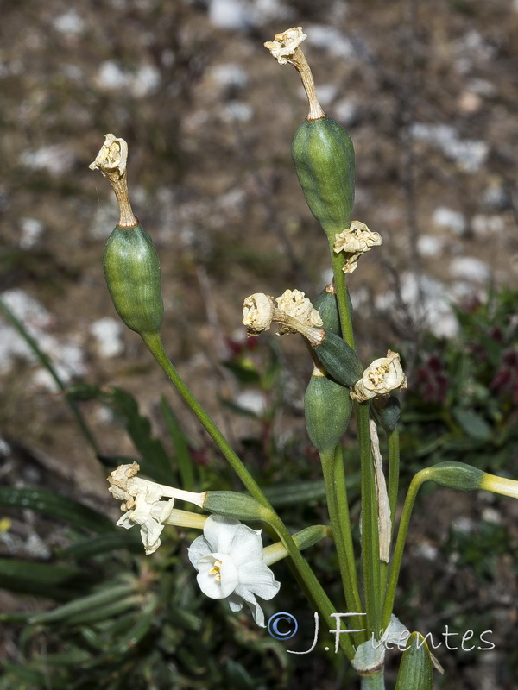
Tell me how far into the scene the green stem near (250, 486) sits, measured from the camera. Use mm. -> 193 mm
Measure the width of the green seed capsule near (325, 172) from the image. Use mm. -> 9 mm
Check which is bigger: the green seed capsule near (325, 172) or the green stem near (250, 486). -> the green stem
